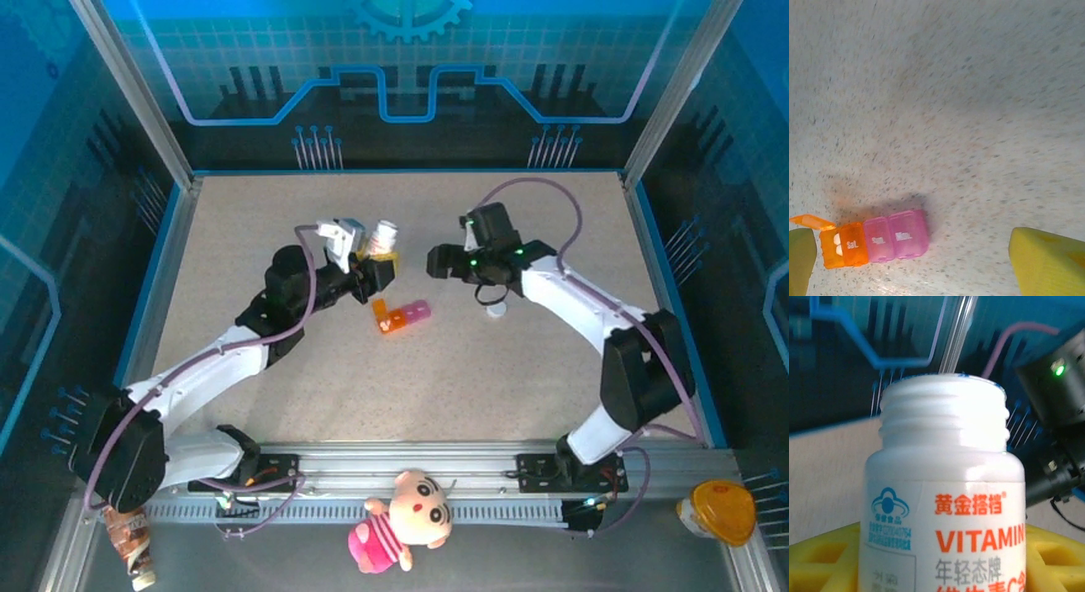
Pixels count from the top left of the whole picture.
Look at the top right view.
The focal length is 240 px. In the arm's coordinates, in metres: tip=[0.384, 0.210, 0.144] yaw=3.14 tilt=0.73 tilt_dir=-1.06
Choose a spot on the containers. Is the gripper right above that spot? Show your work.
Containers: pixel (873, 241)
Going straight down, the gripper lands at: (972, 211)
Offset right in the picture ≈ -0.088 m
Offset up in the picture ≈ -0.028 m
Picture right, in the arm's axes = (cos(yaw), sin(yaw)) = (cos(3.14), sin(3.14)) = (-1.000, 0.002)
Picture up, in the arm's axes = (-sin(yaw), cos(yaw)) = (-0.002, -1.000)
Move = offset right × picture right + offset up × picture up = -0.088 × (-1.000, 0.002) + (-0.028) × (-0.002, -1.000) = (0.088, 0.028) m
New position = tip + move = (0.384, 0.210) + (0.088, 0.028) = (0.472, 0.238) m
Length of the move = √(0.088² + 0.028²) = 0.092 m
Lined up (within 0.02 m)? 0.092 ≥ 0.02, so no
